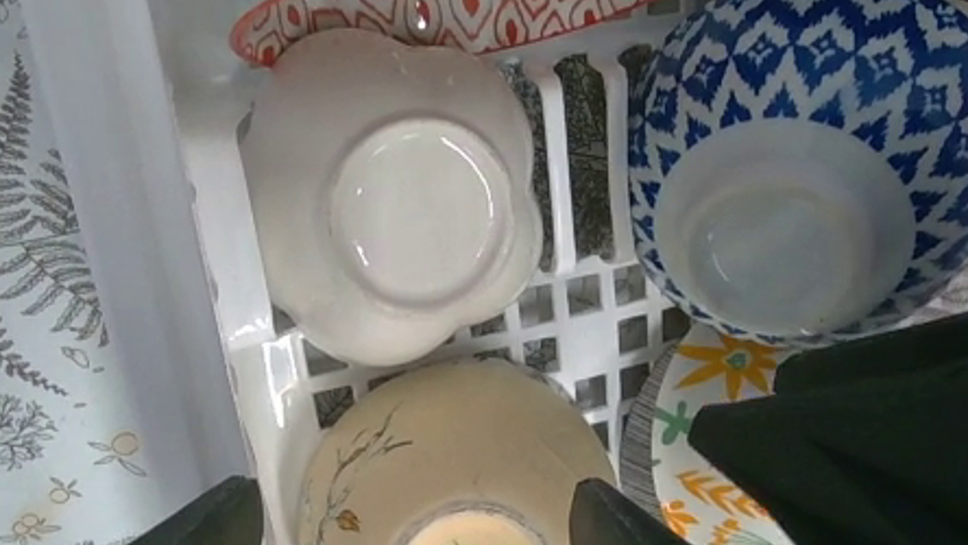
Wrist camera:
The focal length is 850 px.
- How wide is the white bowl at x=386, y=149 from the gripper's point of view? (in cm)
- Roughly 7.6 centimetres.
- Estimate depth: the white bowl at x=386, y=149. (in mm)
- Roughly 212 millimetres.
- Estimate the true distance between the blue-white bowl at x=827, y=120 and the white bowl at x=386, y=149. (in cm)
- Roughly 11.2 centimetres.
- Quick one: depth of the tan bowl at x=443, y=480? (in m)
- Roughly 0.238 metres.
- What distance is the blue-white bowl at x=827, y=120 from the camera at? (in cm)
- Roughly 21.4 centimetres.
